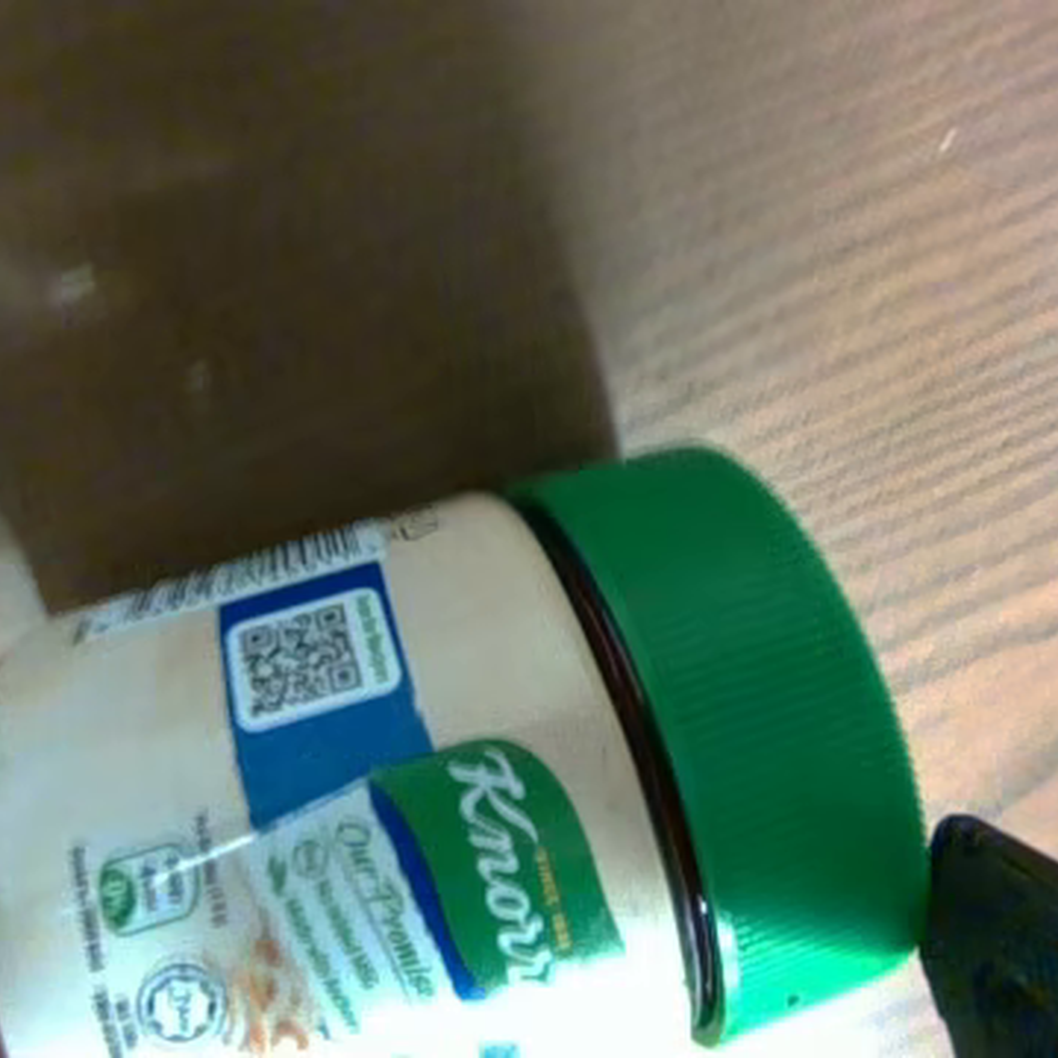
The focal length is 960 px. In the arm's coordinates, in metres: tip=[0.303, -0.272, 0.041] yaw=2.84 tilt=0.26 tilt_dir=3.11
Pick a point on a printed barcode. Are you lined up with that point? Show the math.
Printed barcode: at (336, 548)
Going straight down, the gripper lands at: (437, 867)
Error right in the image ≈ -0.007 m
Error up in the image ≈ 0.028 m
Image right, in the arm's axes = (cos(yaw), sin(yaw)) = (cos(2.84), sin(2.84)) = (-0.955, 0.297)
Image up, in the arm's axes = (-sin(yaw), cos(yaw)) = (-0.297, -0.955)
Move = error right × image right + error up × image up = -0.007 × (-0.955, 0.297) + 0.028 × (-0.297, -0.955) = (-0.002, -0.029) m
New position = tip + move = (0.303, -0.272) + (-0.002, -0.029) = (0.301, -0.301) m
Length of the move = √((-0.002)² + (-0.029)²) = 0.029 m
Lined up (within 0.02 m)? 0.029 ≥ 0.02, so no
